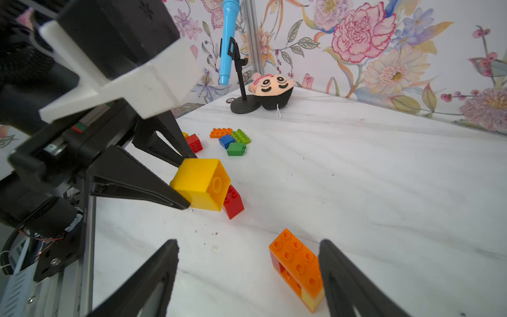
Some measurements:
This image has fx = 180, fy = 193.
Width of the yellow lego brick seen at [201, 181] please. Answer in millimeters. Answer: 45 mm.
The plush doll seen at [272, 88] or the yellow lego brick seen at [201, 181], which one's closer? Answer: The yellow lego brick.
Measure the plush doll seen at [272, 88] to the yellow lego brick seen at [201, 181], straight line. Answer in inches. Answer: 17.5 in.
